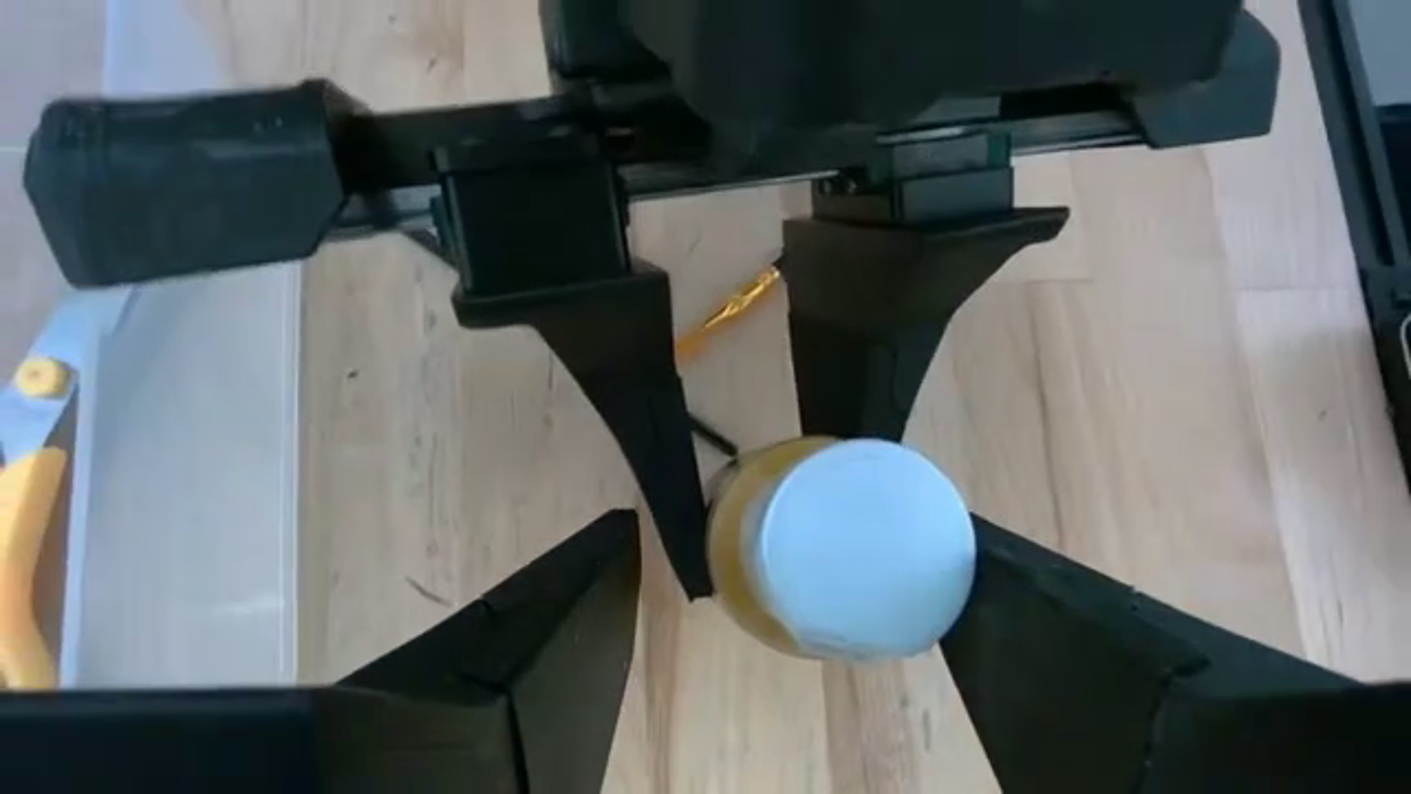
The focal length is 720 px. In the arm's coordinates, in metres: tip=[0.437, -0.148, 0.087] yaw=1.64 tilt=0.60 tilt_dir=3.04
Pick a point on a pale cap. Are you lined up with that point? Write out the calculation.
Pale cap: pixel (849, 543)
Going straight down, the gripper lands at: (777, 529)
Gap right in the image ≈ 0.004 m
Gap up in the image ≈ -0.003 m
Image right, in the arm's axes = (cos(yaw), sin(yaw)) = (cos(1.64), sin(1.64)) = (-0.069, 0.998)
Image up, in the arm's axes = (-sin(yaw), cos(yaw)) = (-0.998, -0.069)
Move = gap right × image right + gap up × image up = 0.004 × (-0.069, 0.998) + (-0.003) × (-0.998, -0.069) = (0.003, 0.004) m
Target = tip + move = (0.437, -0.148) + (0.003, 0.004) = (0.440, -0.144) m
Distance to move = √(0.003² + 0.004²) = 0.005 m
Lined up (within 0.02 m)? 0.005 < 0.02, so yes
